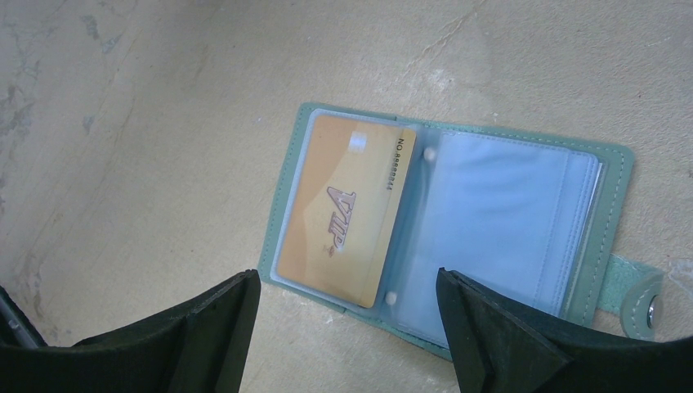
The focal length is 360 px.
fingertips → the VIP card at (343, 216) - 4.0cm
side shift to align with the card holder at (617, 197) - 10.6cm right
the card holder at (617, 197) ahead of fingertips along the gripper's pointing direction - 1.7cm
